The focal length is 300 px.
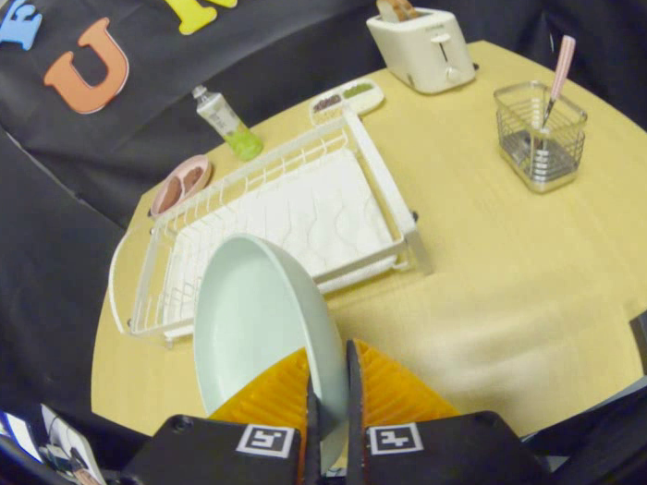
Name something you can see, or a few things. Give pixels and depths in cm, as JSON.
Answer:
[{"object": "light wooden table", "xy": [521, 277], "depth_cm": 23.3}]

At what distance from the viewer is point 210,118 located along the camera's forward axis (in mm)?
518

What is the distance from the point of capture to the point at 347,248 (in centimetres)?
33.9

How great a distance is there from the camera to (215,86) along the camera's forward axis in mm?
669

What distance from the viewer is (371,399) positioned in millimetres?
95

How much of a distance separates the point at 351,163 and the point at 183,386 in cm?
44.9

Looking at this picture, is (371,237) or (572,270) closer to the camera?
(572,270)

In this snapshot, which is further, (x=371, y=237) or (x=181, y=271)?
(x=181, y=271)

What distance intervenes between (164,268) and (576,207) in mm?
652

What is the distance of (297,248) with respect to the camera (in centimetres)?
37.2

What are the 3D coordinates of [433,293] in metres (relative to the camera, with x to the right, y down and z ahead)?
(0.106, 0.057, 0.271)

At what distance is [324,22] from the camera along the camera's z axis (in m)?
0.55

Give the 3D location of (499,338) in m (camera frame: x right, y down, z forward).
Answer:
(0.151, 0.098, 0.212)

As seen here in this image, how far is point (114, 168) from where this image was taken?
2.588ft

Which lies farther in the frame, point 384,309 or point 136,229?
point 136,229

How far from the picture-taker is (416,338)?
251 mm

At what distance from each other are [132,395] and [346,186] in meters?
0.54

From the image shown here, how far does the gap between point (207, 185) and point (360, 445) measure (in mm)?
666
